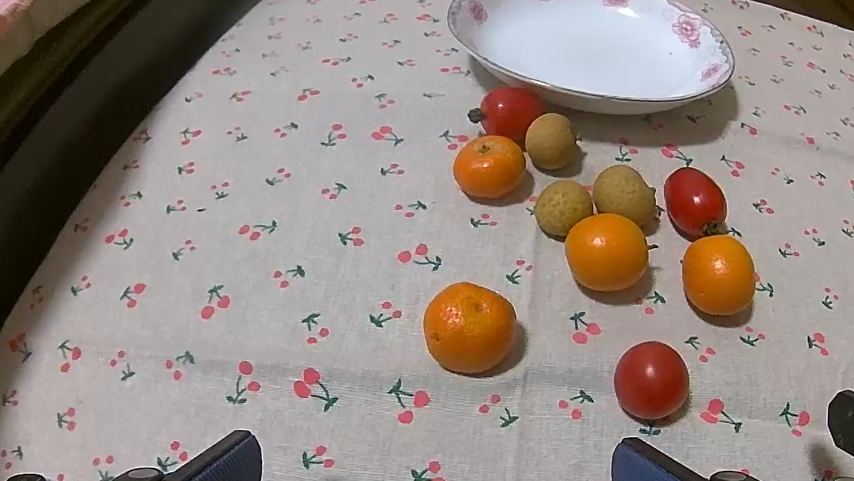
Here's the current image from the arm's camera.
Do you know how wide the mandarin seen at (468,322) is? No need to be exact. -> 3 centimeters
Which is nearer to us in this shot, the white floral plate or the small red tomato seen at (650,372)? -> The small red tomato
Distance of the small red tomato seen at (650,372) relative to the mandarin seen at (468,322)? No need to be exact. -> 7 centimeters
